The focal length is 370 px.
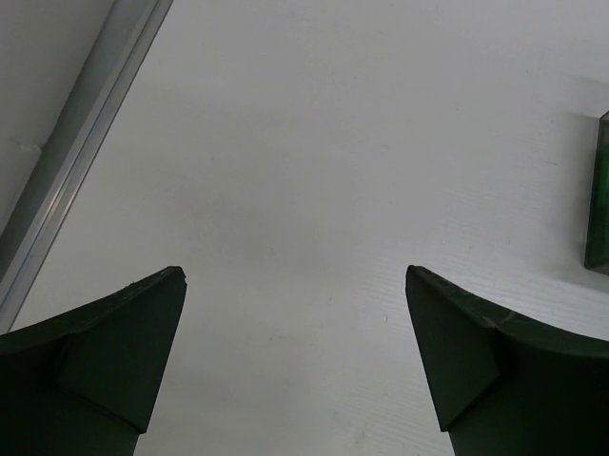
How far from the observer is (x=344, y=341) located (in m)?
0.286

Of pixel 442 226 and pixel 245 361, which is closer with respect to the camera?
pixel 245 361

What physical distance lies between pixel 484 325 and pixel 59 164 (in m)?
0.426

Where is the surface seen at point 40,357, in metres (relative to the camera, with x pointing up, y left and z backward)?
(-0.024, 0.051, -0.070)

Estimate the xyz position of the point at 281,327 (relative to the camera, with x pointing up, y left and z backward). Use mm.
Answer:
(-73, 20, -289)

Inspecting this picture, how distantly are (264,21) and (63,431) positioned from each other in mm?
396

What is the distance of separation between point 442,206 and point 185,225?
0.722 feet

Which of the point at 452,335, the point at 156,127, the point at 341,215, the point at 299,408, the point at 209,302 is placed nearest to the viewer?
the point at 452,335

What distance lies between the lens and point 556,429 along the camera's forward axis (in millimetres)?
64

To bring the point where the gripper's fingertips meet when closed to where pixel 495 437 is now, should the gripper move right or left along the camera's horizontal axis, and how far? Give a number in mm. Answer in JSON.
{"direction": "right", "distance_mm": 47}

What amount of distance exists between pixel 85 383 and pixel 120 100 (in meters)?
0.337

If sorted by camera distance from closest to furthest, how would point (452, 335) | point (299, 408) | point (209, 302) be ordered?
point (452, 335), point (299, 408), point (209, 302)

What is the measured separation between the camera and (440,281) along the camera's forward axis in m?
0.121

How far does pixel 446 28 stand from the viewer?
0.376 metres

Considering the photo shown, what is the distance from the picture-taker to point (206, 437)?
26.6cm

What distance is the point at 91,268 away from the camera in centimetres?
30.2

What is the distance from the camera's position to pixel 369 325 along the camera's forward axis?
0.951 ft

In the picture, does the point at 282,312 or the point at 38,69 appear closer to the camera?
the point at 282,312

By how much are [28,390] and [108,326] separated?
27 mm

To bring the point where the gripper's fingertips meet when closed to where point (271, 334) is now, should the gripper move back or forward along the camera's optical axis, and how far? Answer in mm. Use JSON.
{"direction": "forward", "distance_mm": 138}

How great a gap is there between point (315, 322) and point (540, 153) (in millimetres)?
254

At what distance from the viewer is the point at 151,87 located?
353mm

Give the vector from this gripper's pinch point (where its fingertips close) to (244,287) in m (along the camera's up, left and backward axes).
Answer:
(-0.027, 0.045, -0.149)

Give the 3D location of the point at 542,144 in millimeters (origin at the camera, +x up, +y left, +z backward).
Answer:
(81, -216, -337)

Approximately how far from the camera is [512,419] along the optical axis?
74 mm

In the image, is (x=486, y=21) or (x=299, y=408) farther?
(x=486, y=21)

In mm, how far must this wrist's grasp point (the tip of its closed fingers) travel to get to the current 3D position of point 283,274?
154
